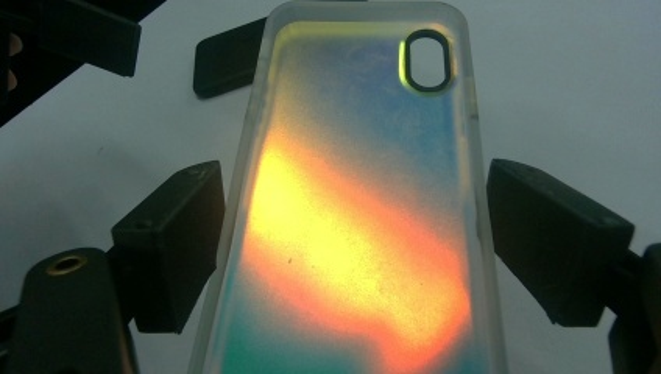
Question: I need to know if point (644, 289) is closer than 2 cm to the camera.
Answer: no

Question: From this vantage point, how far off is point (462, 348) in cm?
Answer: 7.0 cm

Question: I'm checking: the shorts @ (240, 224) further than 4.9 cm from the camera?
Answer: not in this picture

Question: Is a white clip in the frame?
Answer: no

